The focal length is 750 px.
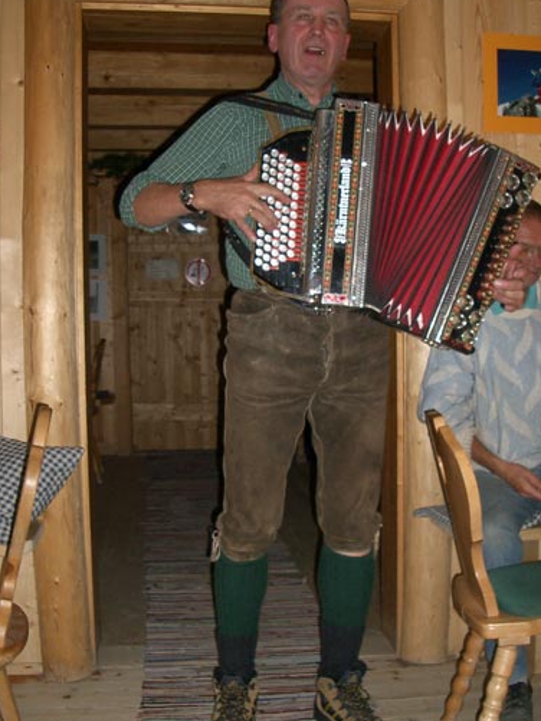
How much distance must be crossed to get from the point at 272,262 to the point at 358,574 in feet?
2.56

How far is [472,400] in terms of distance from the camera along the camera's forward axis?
80.0 inches

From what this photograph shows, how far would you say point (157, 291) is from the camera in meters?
6.50

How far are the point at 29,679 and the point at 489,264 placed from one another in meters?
1.73

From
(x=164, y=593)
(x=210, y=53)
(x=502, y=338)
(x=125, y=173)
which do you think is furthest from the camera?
(x=125, y=173)

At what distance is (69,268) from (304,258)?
867 mm

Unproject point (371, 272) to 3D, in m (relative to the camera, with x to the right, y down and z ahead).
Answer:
(0.22, -0.19, 1.65)

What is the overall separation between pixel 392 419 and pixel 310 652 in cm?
78

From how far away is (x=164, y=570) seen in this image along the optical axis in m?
3.33

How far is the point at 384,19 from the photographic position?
2247 mm

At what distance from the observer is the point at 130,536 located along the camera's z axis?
12.9 ft

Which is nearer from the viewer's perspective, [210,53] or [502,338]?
[502,338]

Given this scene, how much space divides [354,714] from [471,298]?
101cm

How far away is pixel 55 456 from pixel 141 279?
4.57m

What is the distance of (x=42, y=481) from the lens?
78.7 inches

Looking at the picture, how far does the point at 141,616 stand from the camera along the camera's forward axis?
2.74 metres

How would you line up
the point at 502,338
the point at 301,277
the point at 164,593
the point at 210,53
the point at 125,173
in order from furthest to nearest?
1. the point at 125,173
2. the point at 210,53
3. the point at 164,593
4. the point at 502,338
5. the point at 301,277

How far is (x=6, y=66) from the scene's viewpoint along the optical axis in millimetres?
2165

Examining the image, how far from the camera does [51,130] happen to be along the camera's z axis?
2.12 metres

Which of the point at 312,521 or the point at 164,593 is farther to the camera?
the point at 312,521

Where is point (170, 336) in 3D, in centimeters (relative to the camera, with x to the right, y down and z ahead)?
(-86, -21, 653)

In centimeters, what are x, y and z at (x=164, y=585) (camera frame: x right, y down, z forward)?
(-43, 92, 312)
